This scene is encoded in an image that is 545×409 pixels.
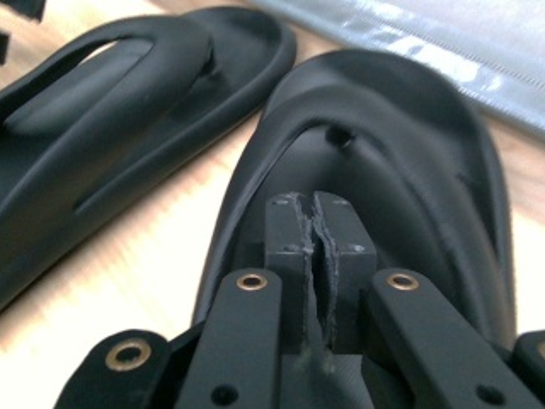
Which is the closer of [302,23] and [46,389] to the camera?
[46,389]

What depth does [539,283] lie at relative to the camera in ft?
0.472

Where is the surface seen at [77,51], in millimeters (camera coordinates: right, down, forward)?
(-96, -75, 182)

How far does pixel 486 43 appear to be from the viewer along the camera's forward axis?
20.4 centimetres

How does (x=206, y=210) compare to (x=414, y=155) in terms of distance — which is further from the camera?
(x=206, y=210)

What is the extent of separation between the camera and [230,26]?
23.8 centimetres

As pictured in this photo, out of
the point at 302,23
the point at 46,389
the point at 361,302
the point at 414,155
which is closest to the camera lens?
the point at 361,302

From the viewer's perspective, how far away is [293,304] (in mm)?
79

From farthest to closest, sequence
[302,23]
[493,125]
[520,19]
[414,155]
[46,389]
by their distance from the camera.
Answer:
[302,23]
[520,19]
[493,125]
[46,389]
[414,155]

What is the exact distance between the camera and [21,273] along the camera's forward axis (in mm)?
171

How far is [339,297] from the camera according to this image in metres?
0.078

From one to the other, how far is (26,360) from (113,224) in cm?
7.3

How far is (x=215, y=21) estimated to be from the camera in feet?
0.798

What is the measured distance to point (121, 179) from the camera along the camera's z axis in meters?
0.180

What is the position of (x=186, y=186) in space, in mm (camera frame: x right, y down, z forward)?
(-47, -10, 202)

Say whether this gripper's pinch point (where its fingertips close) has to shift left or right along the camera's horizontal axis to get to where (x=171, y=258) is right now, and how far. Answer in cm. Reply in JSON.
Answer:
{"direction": "left", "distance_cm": 5.9}

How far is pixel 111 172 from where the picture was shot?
17.7 cm

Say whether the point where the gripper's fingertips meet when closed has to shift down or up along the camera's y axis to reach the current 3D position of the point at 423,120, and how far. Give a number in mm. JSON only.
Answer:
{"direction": "up", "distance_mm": 45}

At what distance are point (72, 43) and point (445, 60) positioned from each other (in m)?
0.196

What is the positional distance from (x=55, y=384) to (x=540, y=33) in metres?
0.301

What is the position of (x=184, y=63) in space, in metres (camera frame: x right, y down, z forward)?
(-0.041, -0.066, 0.173)

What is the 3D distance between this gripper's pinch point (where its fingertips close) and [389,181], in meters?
0.051

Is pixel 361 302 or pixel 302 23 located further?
pixel 302 23

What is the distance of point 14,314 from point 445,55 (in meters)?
0.265

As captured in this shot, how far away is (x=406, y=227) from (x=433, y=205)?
0.012m

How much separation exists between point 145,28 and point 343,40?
0.118m

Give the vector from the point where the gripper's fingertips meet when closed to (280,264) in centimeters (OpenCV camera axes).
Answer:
(-0.8, 0.6, -3.4)
